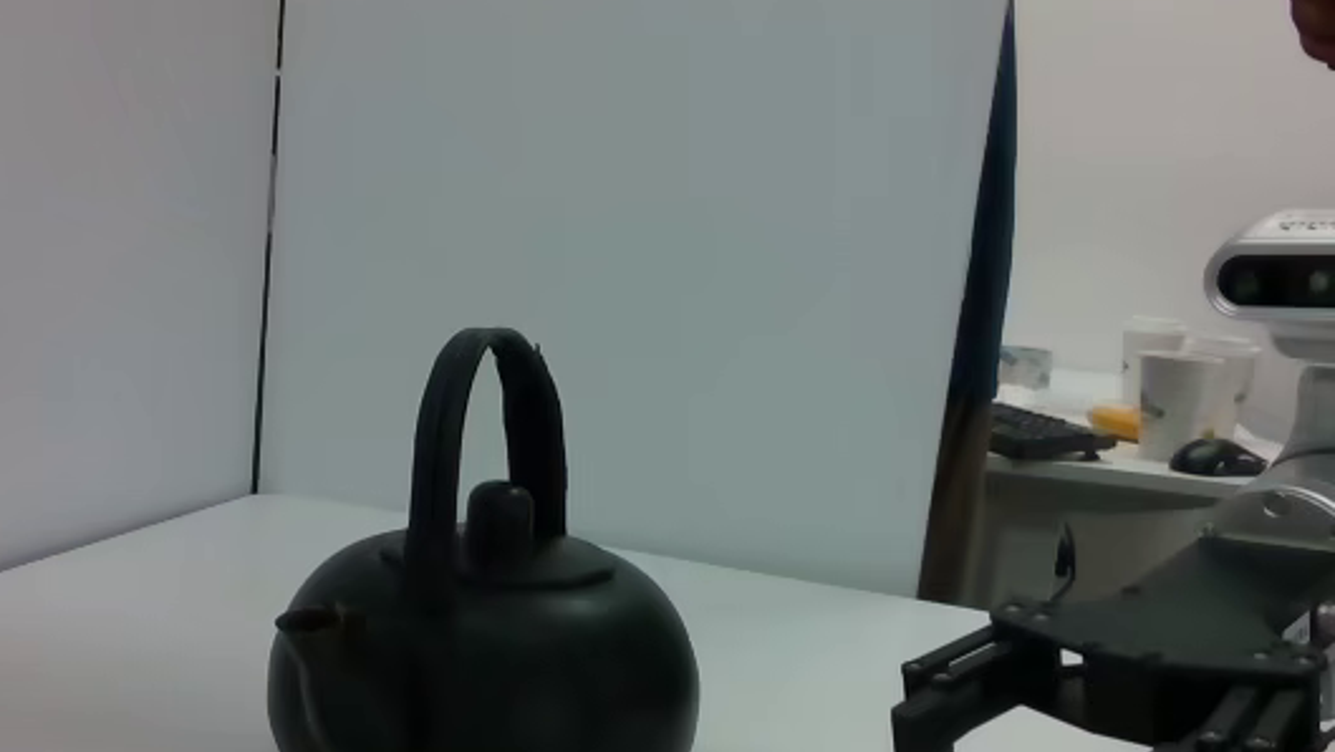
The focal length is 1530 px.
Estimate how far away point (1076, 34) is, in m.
2.247
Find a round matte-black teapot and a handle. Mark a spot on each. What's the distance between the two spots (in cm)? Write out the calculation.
Round matte-black teapot: at (485, 680), depth ~ 42.7 cm
Handle: at (536, 440), depth ~ 49.7 cm
Difference in the image plane ~ 7.1 cm
Depth difference = 49.7 - 42.7 = 7.0 cm
Distance = sqrt(difference in the image plane**2 + depth difference**2) = sqrt(7.1**2 + 7.0**2) = 10.0 cm
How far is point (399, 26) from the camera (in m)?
0.866
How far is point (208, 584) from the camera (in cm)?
74.2
